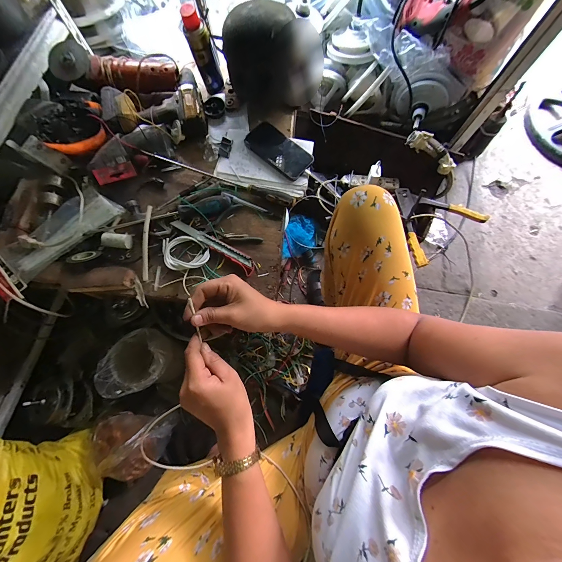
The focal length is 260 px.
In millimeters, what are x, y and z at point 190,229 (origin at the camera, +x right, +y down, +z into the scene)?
(-198, -112, 574)

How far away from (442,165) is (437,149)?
0.151ft

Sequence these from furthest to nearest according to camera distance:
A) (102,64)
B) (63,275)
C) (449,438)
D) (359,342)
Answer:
1. (102,64)
2. (63,275)
3. (359,342)
4. (449,438)

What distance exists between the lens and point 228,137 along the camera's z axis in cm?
63.2

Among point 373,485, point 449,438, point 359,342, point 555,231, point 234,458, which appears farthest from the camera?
point 555,231

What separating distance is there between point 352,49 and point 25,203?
0.886m

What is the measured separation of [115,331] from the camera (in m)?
0.800

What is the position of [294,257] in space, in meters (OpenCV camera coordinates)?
(0.044, -0.078, 0.875)

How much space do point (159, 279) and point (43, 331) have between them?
52.1 centimetres

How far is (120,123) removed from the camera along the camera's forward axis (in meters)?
0.587

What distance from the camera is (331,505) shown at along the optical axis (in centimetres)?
25.7

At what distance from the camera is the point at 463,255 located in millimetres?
886

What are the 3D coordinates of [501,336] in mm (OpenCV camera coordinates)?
(220, 55, 261)

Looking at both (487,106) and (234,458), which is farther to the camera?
(487,106)

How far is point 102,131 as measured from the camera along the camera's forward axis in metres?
0.566

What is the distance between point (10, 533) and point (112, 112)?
2.875ft

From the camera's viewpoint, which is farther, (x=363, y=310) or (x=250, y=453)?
(x=363, y=310)

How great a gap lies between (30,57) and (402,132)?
0.951 m

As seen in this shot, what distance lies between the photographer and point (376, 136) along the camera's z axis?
0.754 m

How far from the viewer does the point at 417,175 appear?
783mm

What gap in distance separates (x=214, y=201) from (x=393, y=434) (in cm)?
51.7

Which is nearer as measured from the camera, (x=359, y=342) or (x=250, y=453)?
(x=250, y=453)

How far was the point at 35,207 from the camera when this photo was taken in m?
0.562
